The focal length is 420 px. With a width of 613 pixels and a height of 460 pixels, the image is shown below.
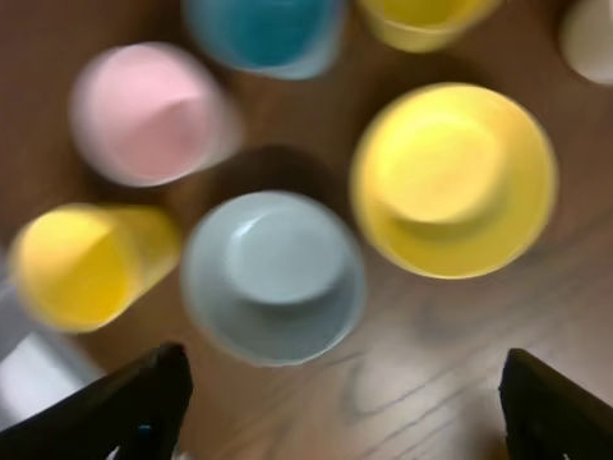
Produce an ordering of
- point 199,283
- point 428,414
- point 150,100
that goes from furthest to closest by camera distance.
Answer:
point 428,414
point 199,283
point 150,100

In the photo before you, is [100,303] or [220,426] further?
[220,426]

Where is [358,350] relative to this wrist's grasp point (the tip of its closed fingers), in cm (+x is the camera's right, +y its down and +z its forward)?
(3.4, 6.0, 22.9)

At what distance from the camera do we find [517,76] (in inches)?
10.65

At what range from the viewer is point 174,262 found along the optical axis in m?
0.334

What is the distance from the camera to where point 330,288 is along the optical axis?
0.317 metres

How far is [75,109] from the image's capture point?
333 millimetres

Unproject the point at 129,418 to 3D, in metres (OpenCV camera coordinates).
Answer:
(-0.030, 0.032, 0.073)

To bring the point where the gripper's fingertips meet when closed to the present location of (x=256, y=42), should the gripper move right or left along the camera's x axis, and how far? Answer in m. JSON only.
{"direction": "left", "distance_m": 0.035}

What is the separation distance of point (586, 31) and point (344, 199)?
0.183m

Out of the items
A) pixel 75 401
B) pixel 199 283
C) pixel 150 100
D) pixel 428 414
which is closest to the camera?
pixel 75 401

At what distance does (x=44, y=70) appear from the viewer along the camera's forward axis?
0.332m

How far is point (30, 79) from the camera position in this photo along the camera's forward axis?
33.6 cm

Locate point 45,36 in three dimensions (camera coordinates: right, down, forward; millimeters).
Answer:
(-197, -147, 328)

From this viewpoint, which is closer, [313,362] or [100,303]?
[100,303]

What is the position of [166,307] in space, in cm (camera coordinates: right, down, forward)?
(-11.3, 6.3, 34.7)

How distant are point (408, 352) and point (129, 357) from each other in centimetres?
23.2

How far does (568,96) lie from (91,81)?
0.981 feet

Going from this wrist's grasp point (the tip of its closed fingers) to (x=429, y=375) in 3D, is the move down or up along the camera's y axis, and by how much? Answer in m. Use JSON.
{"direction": "down", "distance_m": 0.079}

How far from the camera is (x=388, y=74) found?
11.27 inches

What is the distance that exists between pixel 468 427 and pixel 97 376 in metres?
0.312

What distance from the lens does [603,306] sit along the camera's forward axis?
28.4 cm

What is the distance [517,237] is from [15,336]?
409 millimetres

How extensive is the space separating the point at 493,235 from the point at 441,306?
0.068 metres

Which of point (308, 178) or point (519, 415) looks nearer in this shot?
point (519, 415)

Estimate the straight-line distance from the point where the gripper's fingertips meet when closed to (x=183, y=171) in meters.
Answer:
0.174

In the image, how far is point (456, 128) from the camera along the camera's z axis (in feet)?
0.926
